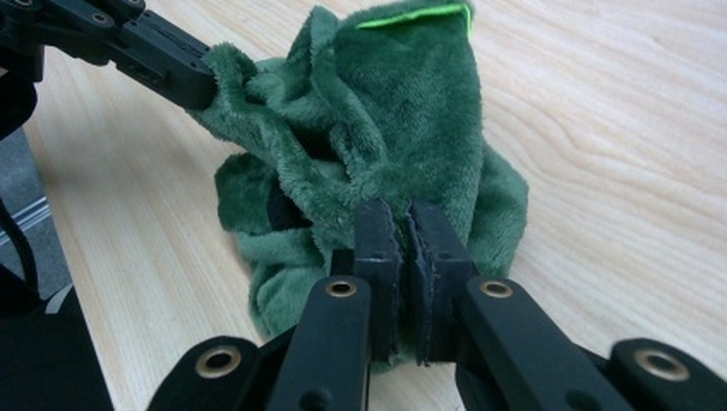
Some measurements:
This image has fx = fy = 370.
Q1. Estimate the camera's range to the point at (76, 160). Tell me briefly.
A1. Close to 26 cm.

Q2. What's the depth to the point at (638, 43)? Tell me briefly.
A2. About 23 cm from the camera.

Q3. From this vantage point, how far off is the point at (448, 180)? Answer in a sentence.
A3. The depth is 11 cm.

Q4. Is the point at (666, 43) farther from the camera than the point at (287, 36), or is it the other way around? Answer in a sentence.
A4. The point at (287, 36) is more distant.

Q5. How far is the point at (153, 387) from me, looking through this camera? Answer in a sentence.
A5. That's 16 cm.

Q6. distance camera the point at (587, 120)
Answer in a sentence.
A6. It's about 21 cm away.

